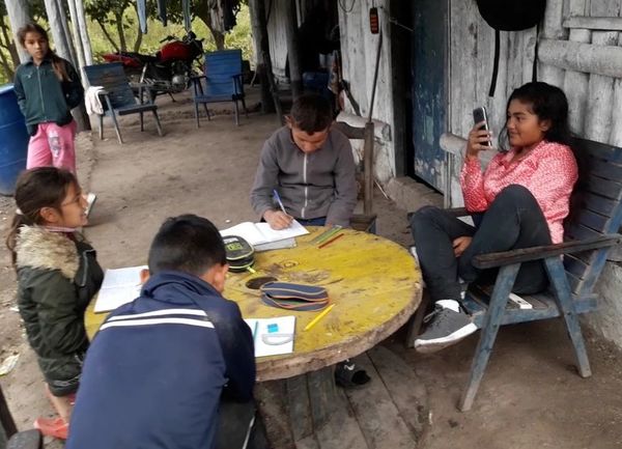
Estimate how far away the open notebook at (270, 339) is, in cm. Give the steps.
Edge pixels: (244, 320), (295, 320)
True size across the line of sight ≈ 15.3 cm
Apparent size = 295 - 244 = 51 px
Focal length ≈ 590 px
Distance = focal length × true size / apparent size = 590 × 15.3 / 51 = 177.0 cm
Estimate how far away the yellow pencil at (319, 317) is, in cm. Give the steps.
Edge pixels: (304, 330), (334, 304)
True size across the line of sight ≈ 12.6 cm
Apparent size = √((334 - 304)² + (330 - 304)²) = 40 px
Distance = focal length × true size / apparent size = 590 × 12.6 / 40 = 185.8 cm
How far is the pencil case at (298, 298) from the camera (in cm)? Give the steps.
Edge pixels: (260, 292), (329, 300)
True size across the line of sight ≈ 22.9 cm
Apparent size = √((329 - 260)² + (300 - 292)²) = 69 px
Distance = focal length × true size / apparent size = 590 × 22.9 / 69 = 195.8 cm
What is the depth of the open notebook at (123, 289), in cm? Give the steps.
Edge pixels: (93, 311), (146, 266)
True size across the line of sight ≈ 25.7 cm
Apparent size = √((146 - 93)² + (311 - 266)²) = 70 px
Distance = focal length × true size / apparent size = 590 × 25.7 / 70 = 216.6 cm
